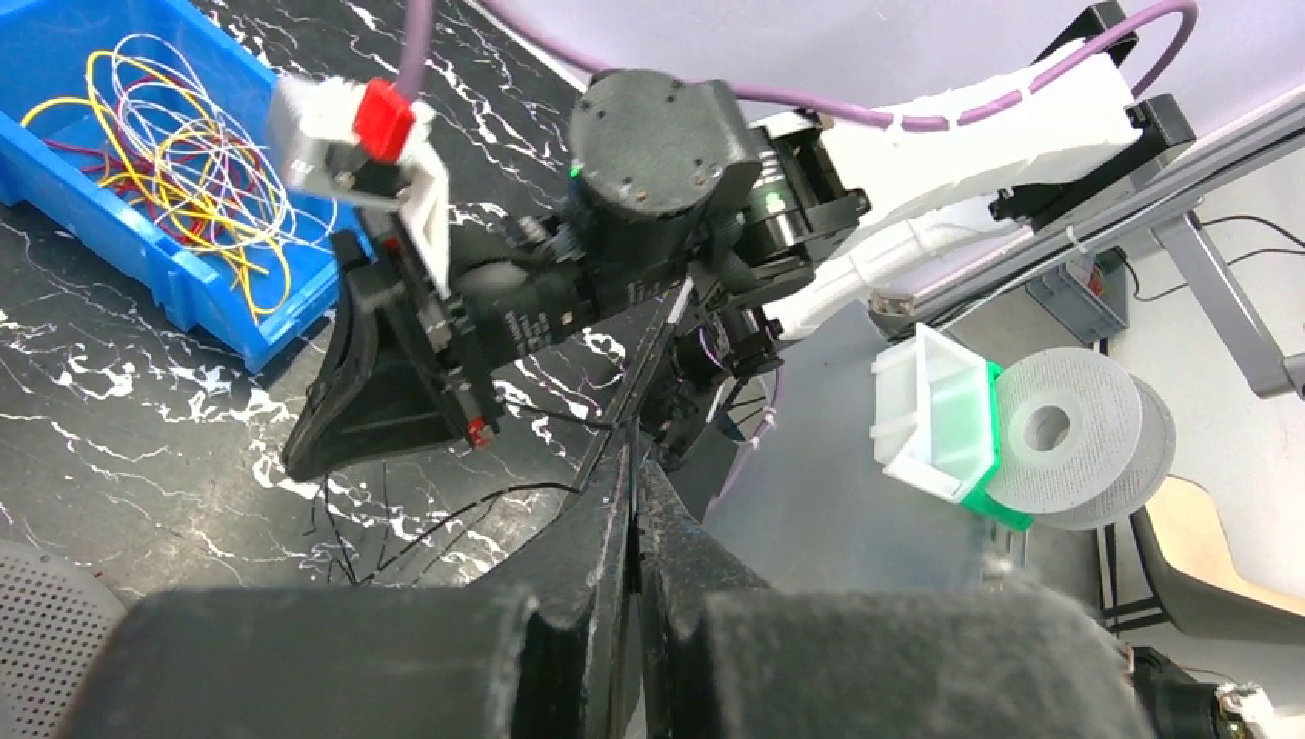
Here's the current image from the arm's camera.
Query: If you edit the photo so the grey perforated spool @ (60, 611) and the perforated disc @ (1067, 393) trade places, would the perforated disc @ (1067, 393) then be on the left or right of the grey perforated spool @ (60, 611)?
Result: left
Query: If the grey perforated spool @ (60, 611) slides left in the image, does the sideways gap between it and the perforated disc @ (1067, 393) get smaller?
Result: no
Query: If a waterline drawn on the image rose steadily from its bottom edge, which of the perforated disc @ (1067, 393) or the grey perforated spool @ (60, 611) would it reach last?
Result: the perforated disc
